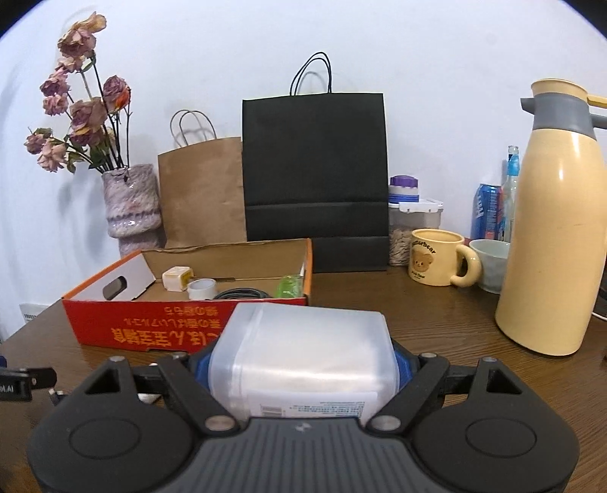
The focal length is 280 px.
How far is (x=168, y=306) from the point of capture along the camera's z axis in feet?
0.85

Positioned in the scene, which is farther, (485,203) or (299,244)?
(485,203)

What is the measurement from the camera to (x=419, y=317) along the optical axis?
0.34 metres

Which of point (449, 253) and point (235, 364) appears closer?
point (235, 364)

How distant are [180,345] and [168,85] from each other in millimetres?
594

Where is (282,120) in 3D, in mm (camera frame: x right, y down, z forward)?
(-39, -265, 436)

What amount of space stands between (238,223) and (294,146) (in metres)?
0.19

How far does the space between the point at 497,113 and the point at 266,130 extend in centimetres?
54.9

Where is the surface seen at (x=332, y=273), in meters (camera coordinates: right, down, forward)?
(0.050, 0.000, 0.508)

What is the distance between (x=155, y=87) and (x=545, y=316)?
2.747 ft

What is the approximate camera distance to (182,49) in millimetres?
458

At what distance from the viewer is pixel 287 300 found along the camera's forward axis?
0.26 m

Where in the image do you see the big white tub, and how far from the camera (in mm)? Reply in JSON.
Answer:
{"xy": [303, 357], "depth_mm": 89}

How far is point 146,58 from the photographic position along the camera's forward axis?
1.515 ft

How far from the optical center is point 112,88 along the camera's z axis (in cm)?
33.2

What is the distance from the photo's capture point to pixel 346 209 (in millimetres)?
477

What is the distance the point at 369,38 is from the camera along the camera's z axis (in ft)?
1.45

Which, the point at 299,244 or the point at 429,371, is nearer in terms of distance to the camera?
the point at 429,371
